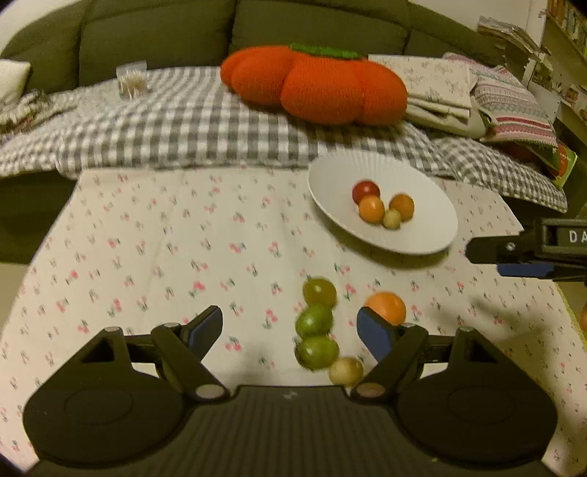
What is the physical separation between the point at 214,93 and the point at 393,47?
2.175 feet

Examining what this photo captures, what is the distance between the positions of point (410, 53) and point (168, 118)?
0.842 m

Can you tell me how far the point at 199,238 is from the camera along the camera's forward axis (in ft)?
0.974

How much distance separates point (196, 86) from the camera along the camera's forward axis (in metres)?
0.506

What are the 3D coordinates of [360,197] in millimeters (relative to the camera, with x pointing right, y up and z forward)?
(93, 66, 351)

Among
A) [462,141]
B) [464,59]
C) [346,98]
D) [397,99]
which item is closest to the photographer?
[346,98]

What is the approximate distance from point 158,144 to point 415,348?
41.7 centimetres

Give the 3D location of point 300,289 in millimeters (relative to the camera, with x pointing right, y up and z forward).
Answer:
(10, -42, 266)

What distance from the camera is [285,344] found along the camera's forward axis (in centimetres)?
22.6

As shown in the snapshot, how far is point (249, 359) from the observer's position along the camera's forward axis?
213 mm

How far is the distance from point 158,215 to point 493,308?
441 mm

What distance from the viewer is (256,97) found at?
0.387m

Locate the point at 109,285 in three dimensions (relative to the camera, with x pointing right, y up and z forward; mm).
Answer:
(-187, -40, 236)

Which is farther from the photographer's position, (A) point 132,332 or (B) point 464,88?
(B) point 464,88

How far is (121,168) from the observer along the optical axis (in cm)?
35.9

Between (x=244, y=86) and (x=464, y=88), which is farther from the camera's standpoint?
(x=464, y=88)

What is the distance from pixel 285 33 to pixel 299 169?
61.2 cm

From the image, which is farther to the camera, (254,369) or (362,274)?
(362,274)

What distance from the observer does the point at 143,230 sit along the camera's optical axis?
0.293 metres

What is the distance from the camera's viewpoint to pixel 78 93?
22.02 inches

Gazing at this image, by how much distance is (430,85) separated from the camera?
0.536 m

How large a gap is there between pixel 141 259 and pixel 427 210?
372mm

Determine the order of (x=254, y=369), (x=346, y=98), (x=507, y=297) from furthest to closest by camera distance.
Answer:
(x=346, y=98), (x=507, y=297), (x=254, y=369)
